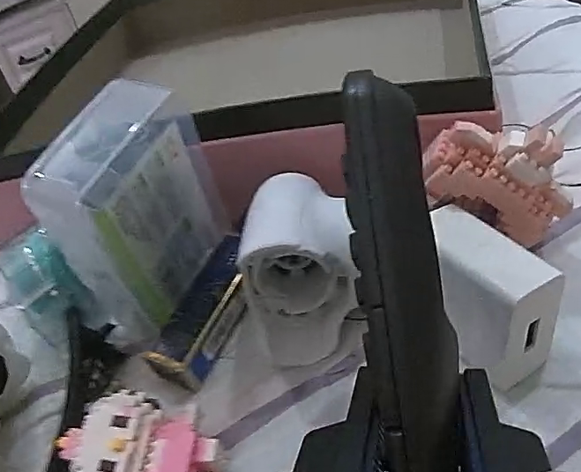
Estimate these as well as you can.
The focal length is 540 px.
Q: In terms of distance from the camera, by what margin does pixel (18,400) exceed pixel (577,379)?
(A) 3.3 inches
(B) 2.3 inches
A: B
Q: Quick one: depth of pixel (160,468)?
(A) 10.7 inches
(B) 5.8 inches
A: B
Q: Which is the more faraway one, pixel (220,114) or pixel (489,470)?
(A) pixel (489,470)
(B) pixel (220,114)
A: B
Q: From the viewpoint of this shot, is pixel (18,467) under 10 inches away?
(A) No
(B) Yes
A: B
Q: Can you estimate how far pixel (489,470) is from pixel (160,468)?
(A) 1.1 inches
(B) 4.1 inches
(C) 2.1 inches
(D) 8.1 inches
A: B
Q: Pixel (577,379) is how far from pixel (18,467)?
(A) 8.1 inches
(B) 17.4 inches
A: A
